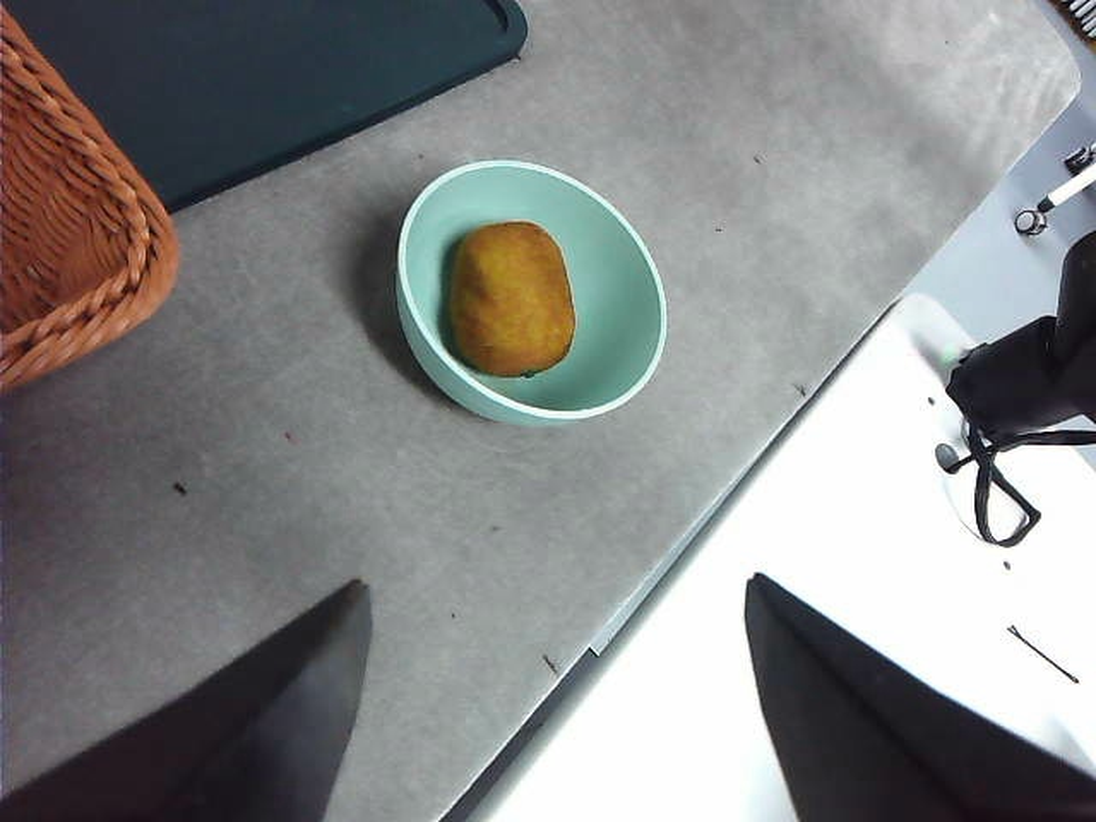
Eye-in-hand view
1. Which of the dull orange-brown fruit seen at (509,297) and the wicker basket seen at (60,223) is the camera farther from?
dull orange-brown fruit
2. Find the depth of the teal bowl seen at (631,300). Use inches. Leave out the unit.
14.2
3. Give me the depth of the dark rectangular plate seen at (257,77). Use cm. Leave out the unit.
35.7
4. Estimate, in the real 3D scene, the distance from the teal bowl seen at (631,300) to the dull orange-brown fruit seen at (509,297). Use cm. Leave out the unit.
6.5
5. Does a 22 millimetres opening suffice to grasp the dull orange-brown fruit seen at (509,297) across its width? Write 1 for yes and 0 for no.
0
